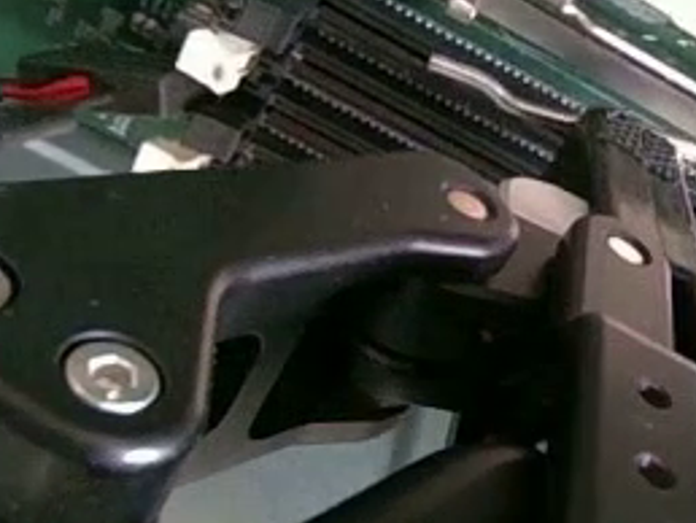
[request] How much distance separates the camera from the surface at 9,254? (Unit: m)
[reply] Approximately 0.083 m
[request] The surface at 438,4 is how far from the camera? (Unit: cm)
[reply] Approximately 15.8 cm
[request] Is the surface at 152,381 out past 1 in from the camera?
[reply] Yes
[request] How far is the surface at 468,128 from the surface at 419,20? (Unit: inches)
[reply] Approximately 0.7 in
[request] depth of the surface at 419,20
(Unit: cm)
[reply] Approximately 16.0 cm
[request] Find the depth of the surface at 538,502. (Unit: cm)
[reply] Approximately 8.4 cm
